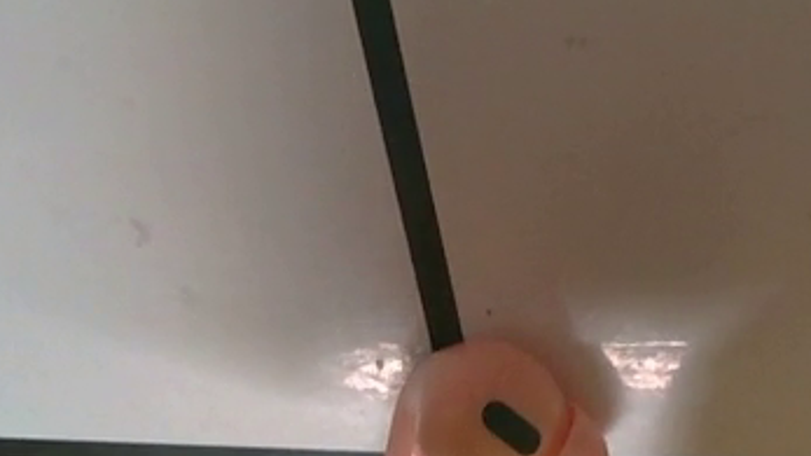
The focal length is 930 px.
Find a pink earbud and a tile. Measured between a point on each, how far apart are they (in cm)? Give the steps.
Pink earbud: pixel (487, 424), depth ≈ 9.0 cm
Tile: pixel (36, 73), depth ≈ 10.4 cm
Offset across the image ≈ 6.2 cm
Depth offset = 10.4 − 9.0 = 1.4 cm
Distance = √(offset across the image² + depth offset²) = √(6.2² + 1.4²) = 6.4 cm
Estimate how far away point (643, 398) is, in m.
0.10
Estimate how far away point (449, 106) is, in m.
0.09
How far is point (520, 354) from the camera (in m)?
0.10
